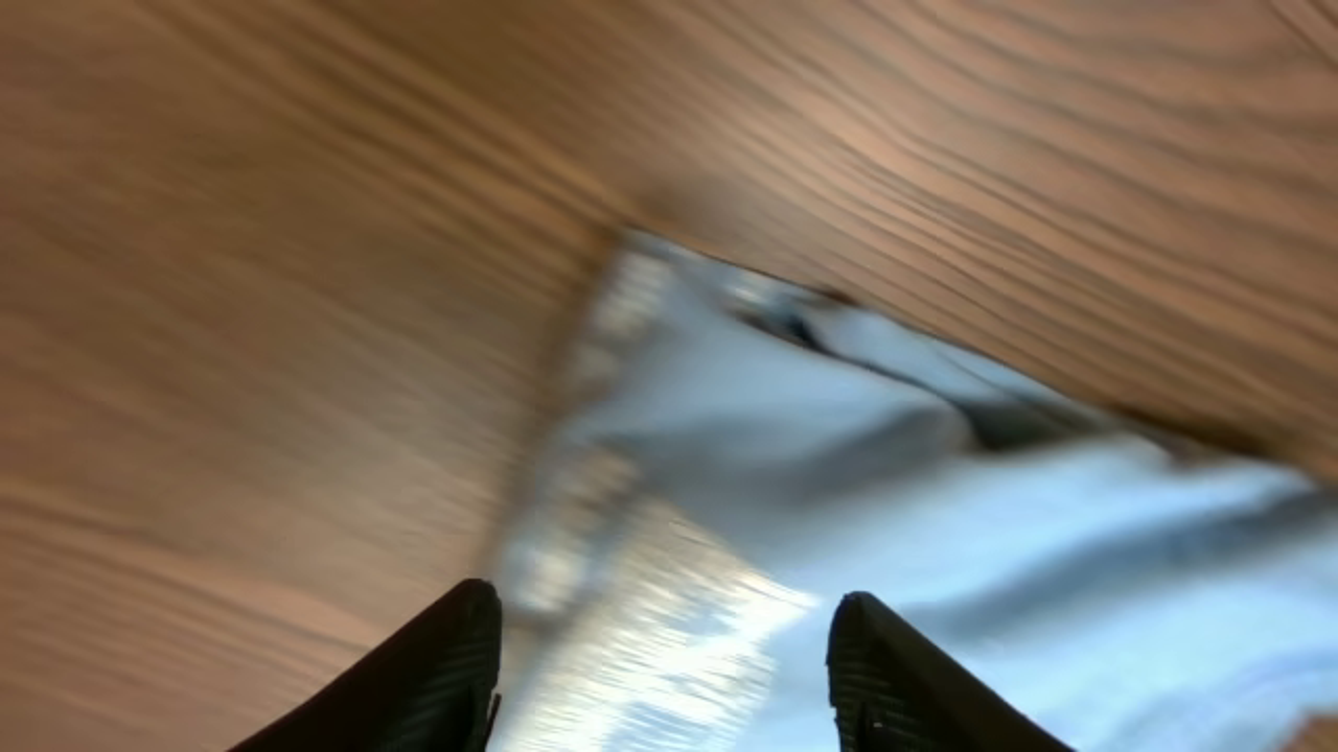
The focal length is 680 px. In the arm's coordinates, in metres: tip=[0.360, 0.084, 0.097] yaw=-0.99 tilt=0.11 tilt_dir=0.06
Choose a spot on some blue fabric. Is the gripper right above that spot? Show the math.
Blue fabric: at (797, 458)
Going straight down, the gripper lands at: (647, 368)
Offset right in the picture ≈ 0.045 m
Offset up in the picture ≈ -0.030 m
Picture right, in the arm's axes = (cos(yaw), sin(yaw)) = (cos(-0.99), sin(-0.99)) = (0.549, -0.836)
Picture up, in the arm's axes = (-sin(yaw), cos(yaw)) = (0.836, 0.549)
Move = offset right · picture right + offset up · picture up = 0.045 · (0.549, -0.836) + (-0.030) · (0.836, 0.549) = (0.000, -0.054) m
Target = tip + move = (0.360, 0.084) + (0.000, -0.054) = (0.360, 0.030) m
Length of the move = √(0.000² + (-0.054)²) = 0.054 m
Lined up (within 0.02 m)? 0.054 ≥ 0.02, so no
